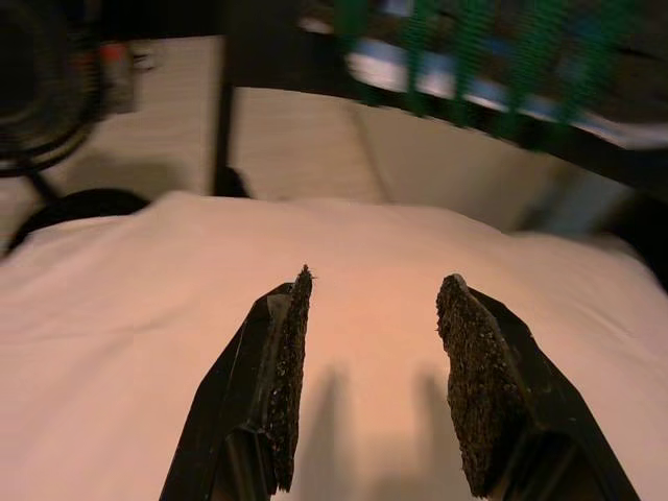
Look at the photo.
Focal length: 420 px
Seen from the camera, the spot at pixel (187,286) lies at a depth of 25 centimeters.
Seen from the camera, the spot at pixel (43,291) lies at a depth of 28 centimeters.
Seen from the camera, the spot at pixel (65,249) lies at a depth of 32 centimeters.
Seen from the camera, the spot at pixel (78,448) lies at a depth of 19 centimeters.
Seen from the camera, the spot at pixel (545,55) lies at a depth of 23 centimeters.
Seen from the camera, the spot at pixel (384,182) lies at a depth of 94 centimeters.
